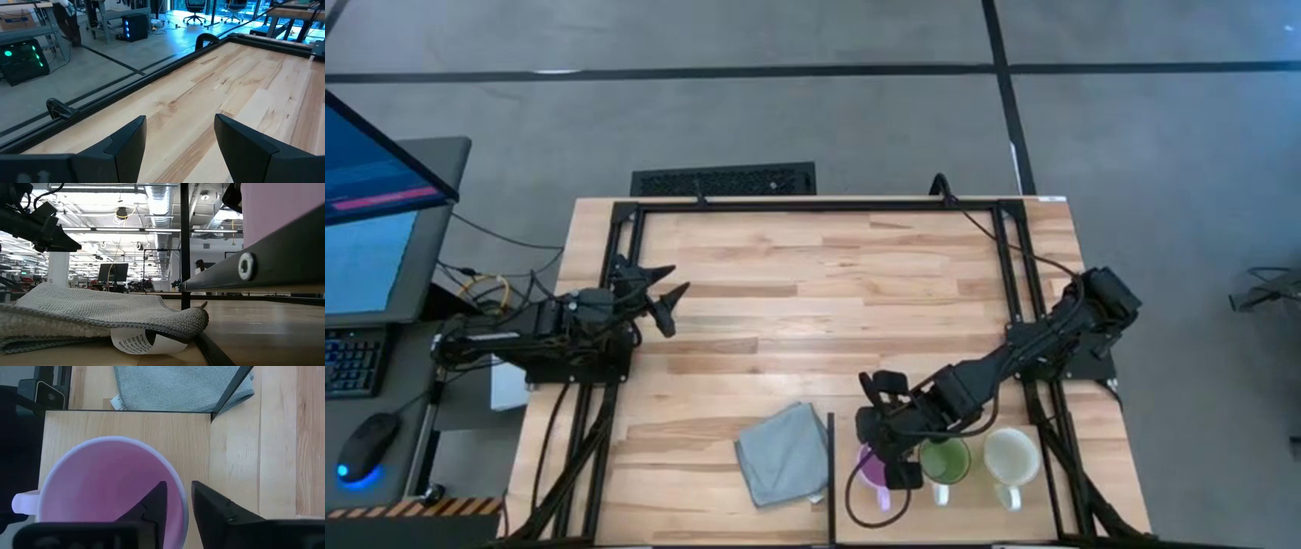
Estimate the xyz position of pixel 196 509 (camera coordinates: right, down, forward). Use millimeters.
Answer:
(19, 29, 93)

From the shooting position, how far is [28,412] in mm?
186

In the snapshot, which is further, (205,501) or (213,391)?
(213,391)

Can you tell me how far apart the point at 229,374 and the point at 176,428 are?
0.099m

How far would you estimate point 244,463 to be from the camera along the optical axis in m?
0.215

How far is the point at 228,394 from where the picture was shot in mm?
124

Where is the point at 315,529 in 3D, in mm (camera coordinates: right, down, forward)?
(33, 15, 35)

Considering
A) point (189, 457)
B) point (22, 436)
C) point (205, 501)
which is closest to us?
point (205, 501)

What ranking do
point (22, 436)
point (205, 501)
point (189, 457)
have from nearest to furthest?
1. point (205, 501)
2. point (189, 457)
3. point (22, 436)

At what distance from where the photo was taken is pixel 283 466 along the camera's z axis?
0.210 meters

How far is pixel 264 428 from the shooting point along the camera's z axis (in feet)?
0.708

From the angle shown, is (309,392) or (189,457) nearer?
(189,457)

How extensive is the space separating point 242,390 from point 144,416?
0.122 meters

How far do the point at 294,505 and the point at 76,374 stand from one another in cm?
35.2

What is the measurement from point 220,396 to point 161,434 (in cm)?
9.5

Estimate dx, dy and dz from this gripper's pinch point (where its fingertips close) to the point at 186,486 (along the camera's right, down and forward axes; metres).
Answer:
(0.015, 0.011, 0.066)

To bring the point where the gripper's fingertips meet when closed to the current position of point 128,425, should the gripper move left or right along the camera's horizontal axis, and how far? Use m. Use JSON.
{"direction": "left", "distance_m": 0.050}

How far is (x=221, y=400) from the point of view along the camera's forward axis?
0.470 feet

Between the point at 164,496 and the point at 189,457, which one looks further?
the point at 189,457

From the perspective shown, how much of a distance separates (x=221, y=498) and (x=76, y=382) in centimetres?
26.4

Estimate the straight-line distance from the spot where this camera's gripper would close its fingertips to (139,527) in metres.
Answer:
0.074

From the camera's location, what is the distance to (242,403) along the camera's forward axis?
8.69 inches

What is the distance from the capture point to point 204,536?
8.2 centimetres

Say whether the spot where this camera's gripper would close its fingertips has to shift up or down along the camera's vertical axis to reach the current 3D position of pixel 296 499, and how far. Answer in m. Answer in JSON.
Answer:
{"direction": "down", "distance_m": 0.034}

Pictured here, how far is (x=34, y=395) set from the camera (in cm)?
18.6

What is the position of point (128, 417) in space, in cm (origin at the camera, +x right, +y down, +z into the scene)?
(-3.9, -4.6, 18.6)

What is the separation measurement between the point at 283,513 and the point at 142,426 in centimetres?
20.5
